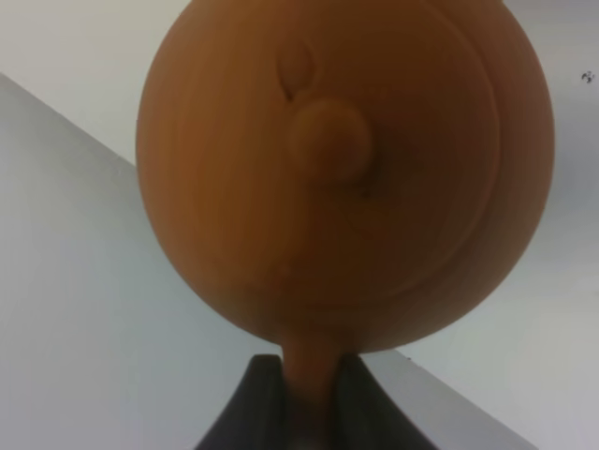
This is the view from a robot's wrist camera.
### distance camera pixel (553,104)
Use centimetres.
Around 19.4 centimeters

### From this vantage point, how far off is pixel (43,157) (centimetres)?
Around 33.7 centimeters

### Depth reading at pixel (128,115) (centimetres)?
Around 30.9 centimeters

